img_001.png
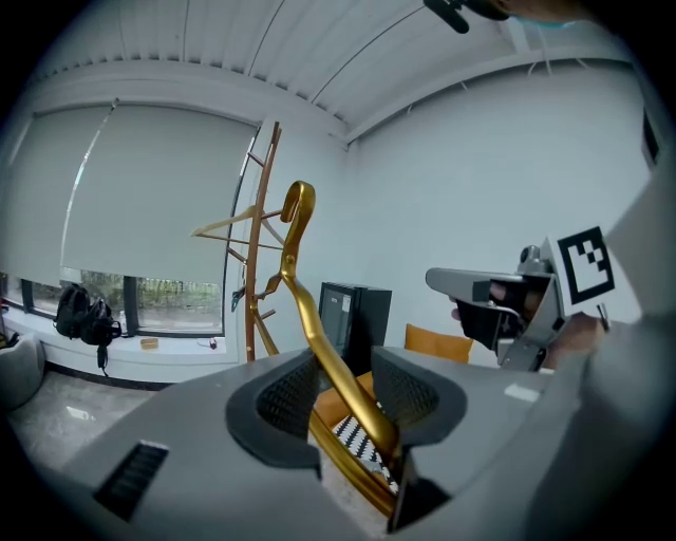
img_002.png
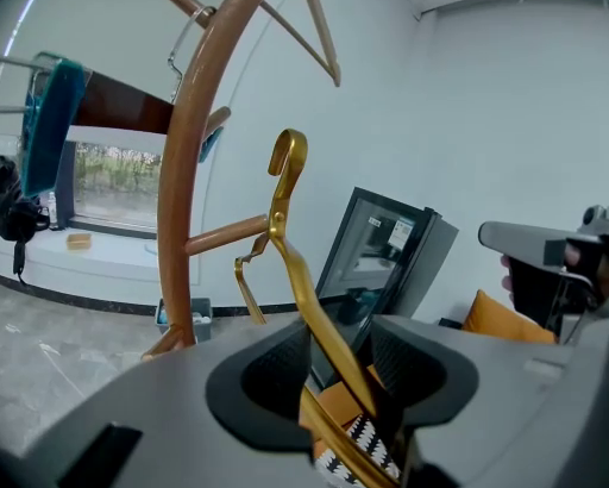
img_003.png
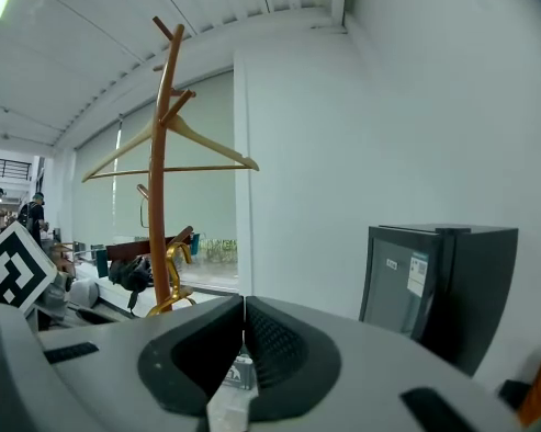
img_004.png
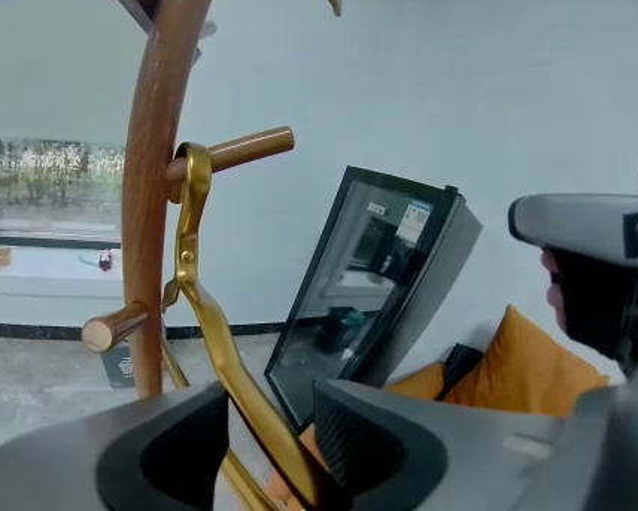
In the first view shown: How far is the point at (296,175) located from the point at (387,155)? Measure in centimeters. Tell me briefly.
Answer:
About 90cm apart.
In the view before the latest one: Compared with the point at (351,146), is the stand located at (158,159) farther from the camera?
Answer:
No.
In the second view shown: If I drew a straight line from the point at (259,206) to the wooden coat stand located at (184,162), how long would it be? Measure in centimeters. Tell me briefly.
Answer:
Around 83cm, point to point.
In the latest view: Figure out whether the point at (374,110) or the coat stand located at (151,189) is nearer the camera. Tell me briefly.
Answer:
Closer: the coat stand located at (151,189)
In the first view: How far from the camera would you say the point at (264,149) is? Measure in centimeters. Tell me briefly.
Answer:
Roughly 116cm.
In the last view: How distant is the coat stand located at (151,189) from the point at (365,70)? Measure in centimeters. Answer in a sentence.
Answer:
They're about 127cm apart.
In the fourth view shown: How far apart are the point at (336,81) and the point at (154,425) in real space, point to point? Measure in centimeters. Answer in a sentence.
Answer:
I get 122cm.
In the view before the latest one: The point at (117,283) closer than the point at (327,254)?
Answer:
No.
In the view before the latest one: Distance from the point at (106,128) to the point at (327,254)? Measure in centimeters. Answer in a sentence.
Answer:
It's about 326cm.
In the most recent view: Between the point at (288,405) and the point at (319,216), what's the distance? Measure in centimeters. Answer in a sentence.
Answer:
I'd say 94cm.
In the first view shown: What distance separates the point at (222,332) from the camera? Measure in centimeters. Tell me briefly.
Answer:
Somewhere near 126cm.
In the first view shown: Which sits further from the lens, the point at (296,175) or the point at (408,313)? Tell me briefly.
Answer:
The point at (296,175).
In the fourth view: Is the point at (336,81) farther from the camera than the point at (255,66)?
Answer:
Yes.
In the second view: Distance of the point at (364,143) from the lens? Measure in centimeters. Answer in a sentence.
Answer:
I'd estimate 99cm.
